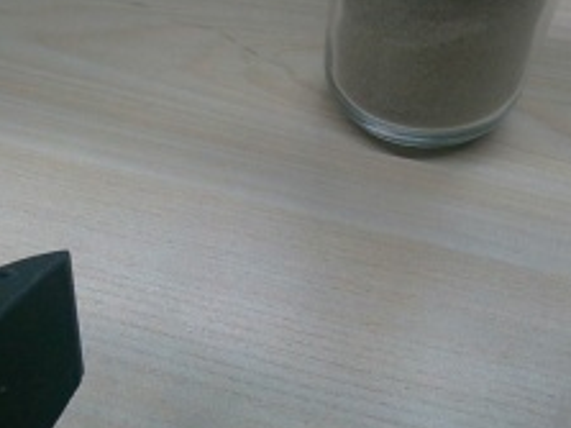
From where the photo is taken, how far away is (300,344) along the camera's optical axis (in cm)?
17.3

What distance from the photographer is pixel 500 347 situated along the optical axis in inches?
6.80

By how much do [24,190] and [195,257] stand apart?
7.6 cm

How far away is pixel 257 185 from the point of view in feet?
0.716

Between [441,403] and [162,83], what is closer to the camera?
[441,403]

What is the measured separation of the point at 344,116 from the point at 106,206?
0.108 m

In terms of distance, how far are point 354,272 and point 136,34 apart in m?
0.178

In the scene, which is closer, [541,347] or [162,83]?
[541,347]

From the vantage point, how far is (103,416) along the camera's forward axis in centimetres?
15.7

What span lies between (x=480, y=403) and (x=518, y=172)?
0.104 m

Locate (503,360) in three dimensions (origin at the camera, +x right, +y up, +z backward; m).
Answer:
(0.068, -0.045, -0.170)

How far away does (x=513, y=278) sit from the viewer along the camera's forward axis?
0.625 feet

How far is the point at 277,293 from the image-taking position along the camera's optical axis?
186mm

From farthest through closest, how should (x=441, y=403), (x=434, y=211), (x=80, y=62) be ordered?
(x=80, y=62), (x=434, y=211), (x=441, y=403)

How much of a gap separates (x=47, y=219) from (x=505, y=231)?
0.169 m

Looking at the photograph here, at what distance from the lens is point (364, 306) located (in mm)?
183

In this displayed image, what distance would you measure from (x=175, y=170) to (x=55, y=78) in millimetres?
88

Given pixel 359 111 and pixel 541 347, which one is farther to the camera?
pixel 359 111

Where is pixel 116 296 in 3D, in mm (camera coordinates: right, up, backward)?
(-56, -27, -184)

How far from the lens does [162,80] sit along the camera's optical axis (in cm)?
26.2

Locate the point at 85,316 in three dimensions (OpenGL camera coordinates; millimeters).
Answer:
(-64, -33, -179)

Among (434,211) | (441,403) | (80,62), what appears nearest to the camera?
(441,403)

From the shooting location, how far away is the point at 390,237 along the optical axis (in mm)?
202
